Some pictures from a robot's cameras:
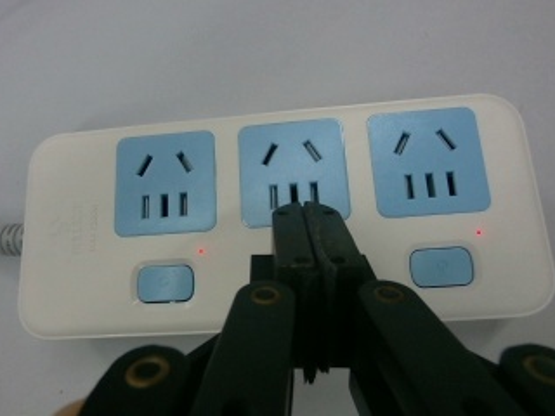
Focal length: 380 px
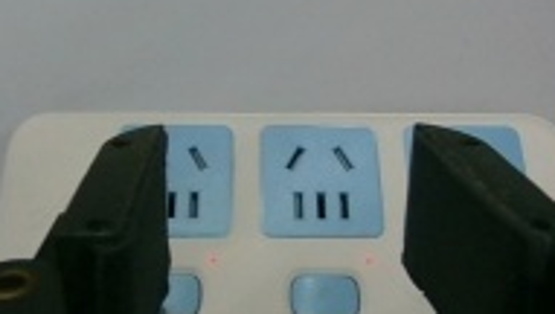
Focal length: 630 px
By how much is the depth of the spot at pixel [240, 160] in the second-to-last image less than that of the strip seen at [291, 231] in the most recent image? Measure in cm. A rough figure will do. 5 centimetres
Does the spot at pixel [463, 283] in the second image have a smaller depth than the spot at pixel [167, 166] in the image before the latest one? yes
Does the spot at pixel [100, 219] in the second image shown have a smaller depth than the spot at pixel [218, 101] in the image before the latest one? yes
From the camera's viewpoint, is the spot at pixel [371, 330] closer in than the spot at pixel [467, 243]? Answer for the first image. yes
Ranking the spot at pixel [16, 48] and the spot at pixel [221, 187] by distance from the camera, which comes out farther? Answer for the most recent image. the spot at pixel [16, 48]
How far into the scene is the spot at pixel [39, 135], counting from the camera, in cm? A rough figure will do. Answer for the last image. 18 centimetres
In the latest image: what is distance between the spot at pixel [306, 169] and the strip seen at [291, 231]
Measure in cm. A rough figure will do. 2 centimetres
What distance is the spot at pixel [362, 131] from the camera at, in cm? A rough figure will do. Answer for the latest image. 19 centimetres
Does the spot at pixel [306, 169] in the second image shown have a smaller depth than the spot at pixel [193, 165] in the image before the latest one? no
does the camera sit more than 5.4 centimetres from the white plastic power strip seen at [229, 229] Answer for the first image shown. yes
